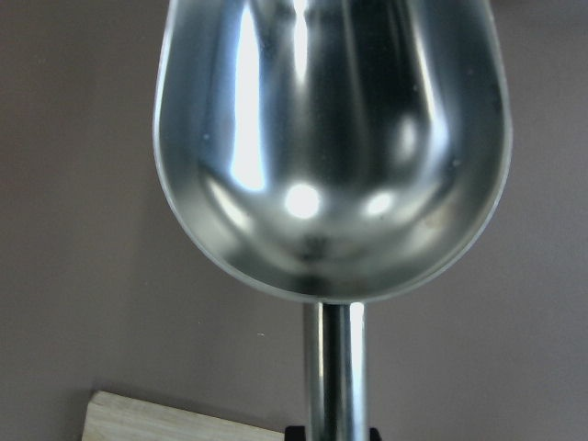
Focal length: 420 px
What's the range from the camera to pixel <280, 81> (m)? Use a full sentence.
From where the picture was taken, pixel <280, 81> is about 0.101 m away.
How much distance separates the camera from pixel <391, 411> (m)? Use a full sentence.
The camera is separated from pixel <391, 411> by 0.387 m.
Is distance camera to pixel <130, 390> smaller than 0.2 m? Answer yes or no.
No.
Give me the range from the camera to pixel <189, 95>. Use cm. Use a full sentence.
Pixel <189, 95> appears at a camera distance of 10.4 cm.
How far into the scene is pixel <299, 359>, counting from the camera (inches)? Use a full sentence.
The camera is separated from pixel <299, 359> by 14.8 in.
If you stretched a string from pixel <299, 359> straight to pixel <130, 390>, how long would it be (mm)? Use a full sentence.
A straight line from pixel <299, 359> to pixel <130, 390> would be 156 mm long.
